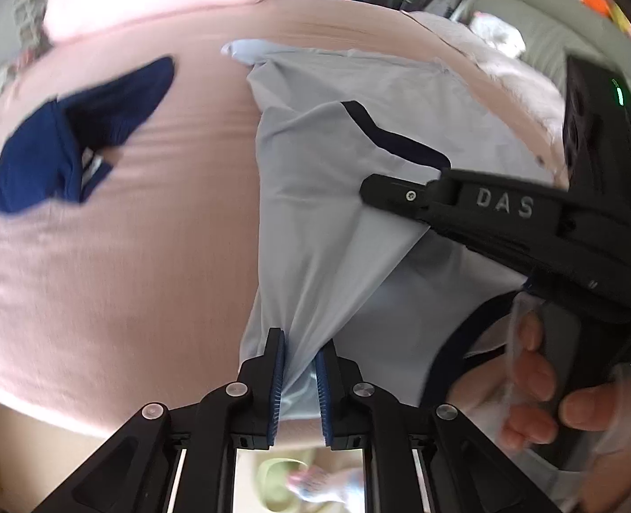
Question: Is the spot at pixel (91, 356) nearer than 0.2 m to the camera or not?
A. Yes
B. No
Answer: A

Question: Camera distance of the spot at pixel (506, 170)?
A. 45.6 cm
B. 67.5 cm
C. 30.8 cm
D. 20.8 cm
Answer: D

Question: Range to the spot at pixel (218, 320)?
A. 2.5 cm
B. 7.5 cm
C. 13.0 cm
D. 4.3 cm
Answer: C

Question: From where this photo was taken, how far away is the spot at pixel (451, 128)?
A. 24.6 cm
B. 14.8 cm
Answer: A

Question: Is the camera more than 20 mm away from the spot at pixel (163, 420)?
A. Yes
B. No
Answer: A

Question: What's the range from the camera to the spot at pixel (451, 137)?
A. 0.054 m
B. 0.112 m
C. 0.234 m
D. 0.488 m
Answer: C

